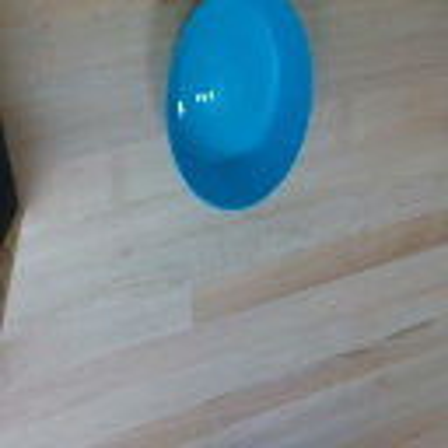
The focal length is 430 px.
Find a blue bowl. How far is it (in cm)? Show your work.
Location: (239, 99)
Edges: (166, 105), (309, 105)
Apparent size = 309 - 166 = 143 px
Actual size ≈ 11.1 cm
Depth = focal length × actual size / apparent size = 430 × 11.1 / 143 = 33.4 cm
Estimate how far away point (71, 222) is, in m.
0.330
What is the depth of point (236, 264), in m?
0.384
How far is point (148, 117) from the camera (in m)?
0.321
